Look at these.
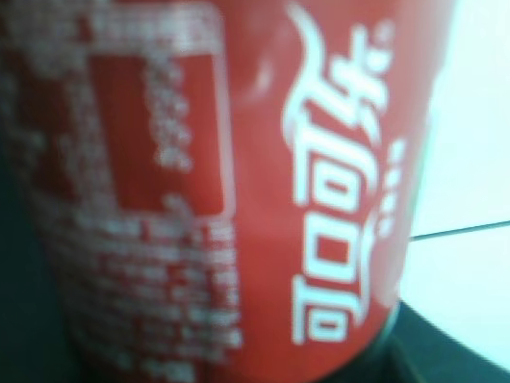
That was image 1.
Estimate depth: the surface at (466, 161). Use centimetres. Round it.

34

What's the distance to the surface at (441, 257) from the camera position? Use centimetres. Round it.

37

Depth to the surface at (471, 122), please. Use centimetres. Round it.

32

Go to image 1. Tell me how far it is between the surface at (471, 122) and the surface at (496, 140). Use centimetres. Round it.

2

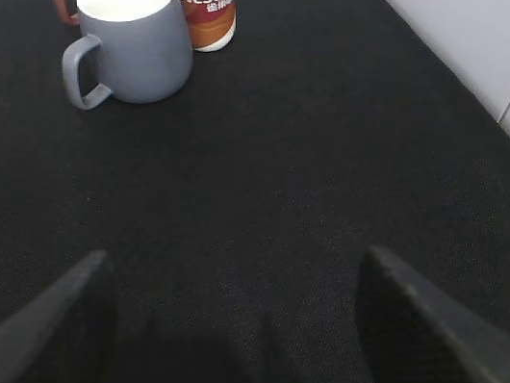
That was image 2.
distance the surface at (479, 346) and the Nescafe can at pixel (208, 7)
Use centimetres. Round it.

35

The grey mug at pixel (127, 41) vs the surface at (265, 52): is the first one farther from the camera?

No.

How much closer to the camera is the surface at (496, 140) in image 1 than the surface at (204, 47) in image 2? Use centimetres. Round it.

7

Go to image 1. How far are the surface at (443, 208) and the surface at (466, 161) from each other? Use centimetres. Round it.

4

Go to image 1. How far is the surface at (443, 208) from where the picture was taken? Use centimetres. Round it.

35

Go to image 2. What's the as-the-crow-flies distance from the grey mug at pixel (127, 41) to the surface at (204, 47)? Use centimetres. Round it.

9

